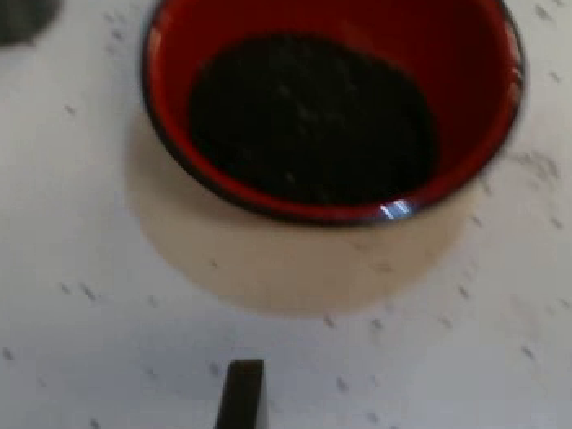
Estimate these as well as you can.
Estimate depth: the red bowl at 333,67.
0.442 m
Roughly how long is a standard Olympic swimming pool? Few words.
50 metres
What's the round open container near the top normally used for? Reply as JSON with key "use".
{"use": "holding or serving food"}
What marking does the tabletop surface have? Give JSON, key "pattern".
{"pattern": "small dark flecks scattered on a white background"}
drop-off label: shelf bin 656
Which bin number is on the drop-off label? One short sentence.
The drop-off label says bin 656.
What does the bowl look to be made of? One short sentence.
It looks like glossy lacquered or plastic material, though the blur makes it hard to be certain.
